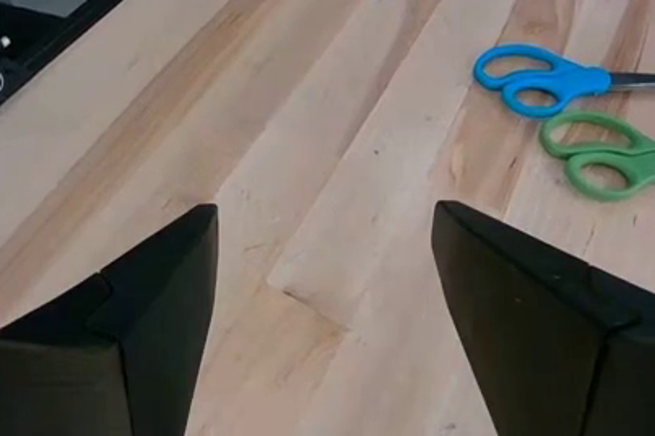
If the wrist turned the camera toward the blue scissors near (571,80), would it be turning right or left?
right
After mirroring the image top-to-bottom, is the blue scissors near (571,80) on the right or left side?
right
